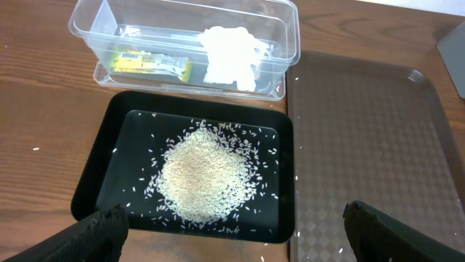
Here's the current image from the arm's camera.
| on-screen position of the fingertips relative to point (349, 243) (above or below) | above |
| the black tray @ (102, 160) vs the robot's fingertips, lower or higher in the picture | higher |
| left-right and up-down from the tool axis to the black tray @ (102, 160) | 18 centimeters left and 11 centimeters down |
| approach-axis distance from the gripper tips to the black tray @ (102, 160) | 20 centimeters |
